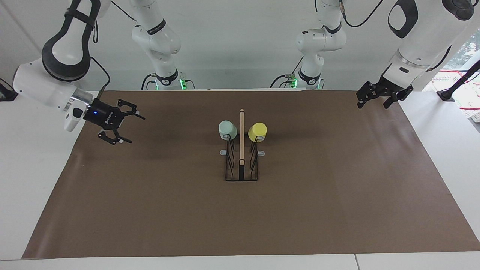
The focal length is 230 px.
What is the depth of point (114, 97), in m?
1.200
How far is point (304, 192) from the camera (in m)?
0.921
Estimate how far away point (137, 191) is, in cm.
90.7
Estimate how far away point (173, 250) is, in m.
0.791
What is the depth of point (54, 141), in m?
1.037
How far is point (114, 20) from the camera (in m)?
1.528
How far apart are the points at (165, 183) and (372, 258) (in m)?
0.800
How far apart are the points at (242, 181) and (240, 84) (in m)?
1.270
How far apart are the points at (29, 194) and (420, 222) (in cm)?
149.7
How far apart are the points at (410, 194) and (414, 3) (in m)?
0.724
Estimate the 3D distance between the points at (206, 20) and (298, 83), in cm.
76.8
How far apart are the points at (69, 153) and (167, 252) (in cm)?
62.6
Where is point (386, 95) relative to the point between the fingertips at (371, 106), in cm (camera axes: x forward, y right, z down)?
-6.4, 0.7, -2.5
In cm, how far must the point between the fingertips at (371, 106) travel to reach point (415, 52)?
24.1
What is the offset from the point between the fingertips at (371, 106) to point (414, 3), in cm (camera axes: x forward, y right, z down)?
-22.8, -2.9, -21.5
